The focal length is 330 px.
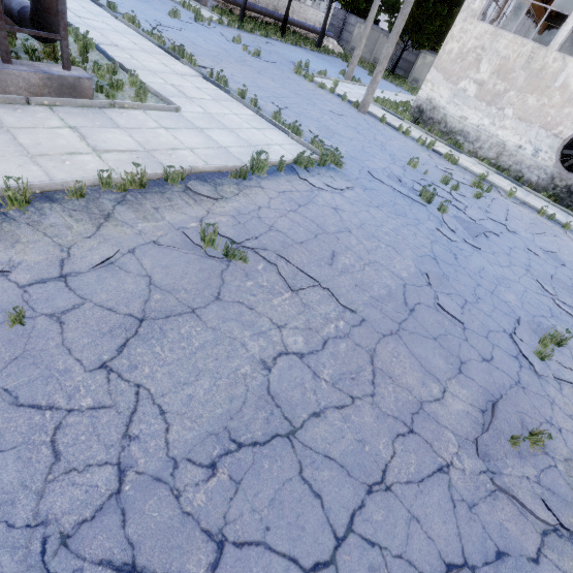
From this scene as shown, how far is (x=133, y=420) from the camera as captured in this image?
3.21 meters

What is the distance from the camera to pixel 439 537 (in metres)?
3.24

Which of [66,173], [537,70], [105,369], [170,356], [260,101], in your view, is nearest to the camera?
[105,369]

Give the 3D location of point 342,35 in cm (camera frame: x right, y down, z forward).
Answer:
(740, -3305, 4248)

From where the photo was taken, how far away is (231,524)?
2848 millimetres

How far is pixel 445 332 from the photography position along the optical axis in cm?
563

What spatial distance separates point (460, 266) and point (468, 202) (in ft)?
17.1

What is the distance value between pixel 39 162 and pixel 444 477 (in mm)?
7420

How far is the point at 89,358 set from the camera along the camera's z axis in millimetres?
3508

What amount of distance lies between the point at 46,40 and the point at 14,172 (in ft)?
14.0

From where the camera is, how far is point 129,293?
424 centimetres

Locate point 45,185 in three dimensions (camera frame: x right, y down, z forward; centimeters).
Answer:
(-355, -150, 506)

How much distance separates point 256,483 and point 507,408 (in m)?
3.66

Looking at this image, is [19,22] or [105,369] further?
[19,22]

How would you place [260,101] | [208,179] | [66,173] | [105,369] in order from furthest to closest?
[260,101]
[208,179]
[66,173]
[105,369]

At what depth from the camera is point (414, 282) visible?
6.51 m

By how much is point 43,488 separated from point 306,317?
3.27 m

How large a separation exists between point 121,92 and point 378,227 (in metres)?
7.53

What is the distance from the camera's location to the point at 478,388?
192 inches

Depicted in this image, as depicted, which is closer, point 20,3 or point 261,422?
point 261,422

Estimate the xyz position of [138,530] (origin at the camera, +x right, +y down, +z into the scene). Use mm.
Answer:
(-1134, 1883, 2661)

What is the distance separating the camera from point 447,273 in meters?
7.22

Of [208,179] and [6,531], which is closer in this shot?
[6,531]
